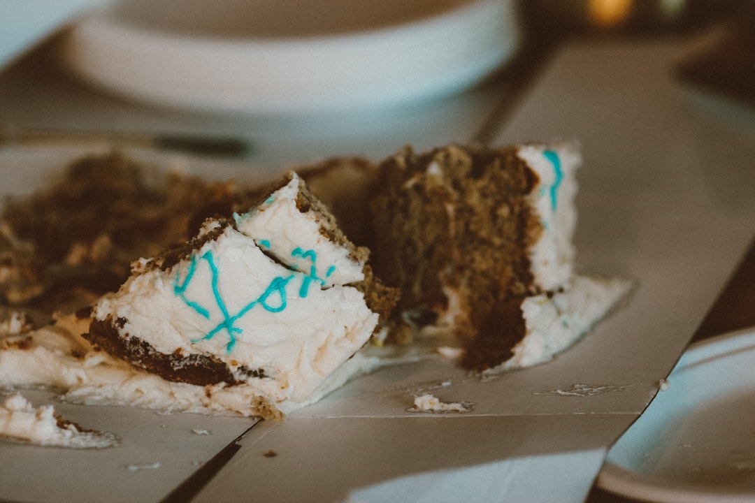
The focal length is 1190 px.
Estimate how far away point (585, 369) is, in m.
0.406
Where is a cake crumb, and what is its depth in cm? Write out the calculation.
Location: (437, 405)
Edge pixels: (414, 404), (471, 408)
Apparent span = √((471 - 414)² + (408 - 404)²) = 57 px
Physical span ≈ 1.8 cm
Depth = focal length × physical span / apparent span = 1190 × 1.8 / 57 = 37.6 cm
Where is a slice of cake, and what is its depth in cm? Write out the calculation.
Location: (249, 304)
Edge pixels: (88, 339), (389, 288)
Apparent span = √((389 - 88)² + (339 - 288)²) = 305 px
Physical span ≈ 9.7 cm
Depth = focal length × physical span / apparent span = 1190 × 9.7 / 305 = 37.8 cm
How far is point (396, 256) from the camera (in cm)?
42.8
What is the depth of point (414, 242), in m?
0.428
